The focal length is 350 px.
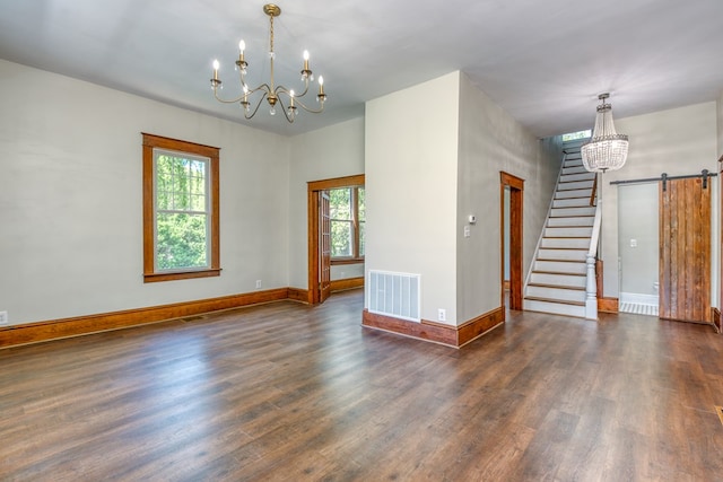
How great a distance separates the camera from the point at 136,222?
15.4 ft

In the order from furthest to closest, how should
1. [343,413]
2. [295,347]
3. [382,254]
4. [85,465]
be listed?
[382,254] > [295,347] > [343,413] > [85,465]

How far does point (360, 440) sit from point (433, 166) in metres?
2.92

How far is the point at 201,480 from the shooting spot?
1781 millimetres

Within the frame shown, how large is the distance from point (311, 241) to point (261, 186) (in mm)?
1284

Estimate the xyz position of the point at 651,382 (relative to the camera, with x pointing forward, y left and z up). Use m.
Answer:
(2.95, -2.42, -1.18)

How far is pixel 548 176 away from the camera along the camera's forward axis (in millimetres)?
7125

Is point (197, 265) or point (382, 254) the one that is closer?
point (382, 254)

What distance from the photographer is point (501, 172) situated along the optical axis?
16.1 feet

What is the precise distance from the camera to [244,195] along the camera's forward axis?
19.5 ft

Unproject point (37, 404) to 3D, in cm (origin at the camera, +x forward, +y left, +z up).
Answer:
(255, 234, -118)

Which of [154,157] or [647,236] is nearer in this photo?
[154,157]

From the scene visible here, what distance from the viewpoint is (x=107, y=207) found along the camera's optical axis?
4.46 metres

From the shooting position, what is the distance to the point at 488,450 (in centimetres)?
203

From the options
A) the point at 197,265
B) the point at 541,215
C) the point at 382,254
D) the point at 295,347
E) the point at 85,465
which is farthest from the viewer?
the point at 541,215

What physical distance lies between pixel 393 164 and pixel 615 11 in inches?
96.1

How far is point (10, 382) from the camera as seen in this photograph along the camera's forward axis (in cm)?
292

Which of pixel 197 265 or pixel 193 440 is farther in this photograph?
pixel 197 265

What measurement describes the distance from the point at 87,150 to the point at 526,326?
597 centimetres

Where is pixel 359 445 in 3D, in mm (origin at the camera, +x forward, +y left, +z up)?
(2082, 10, -1203)

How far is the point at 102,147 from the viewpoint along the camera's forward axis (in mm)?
4398

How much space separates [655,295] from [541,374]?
450cm

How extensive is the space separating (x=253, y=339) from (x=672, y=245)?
5.91 meters
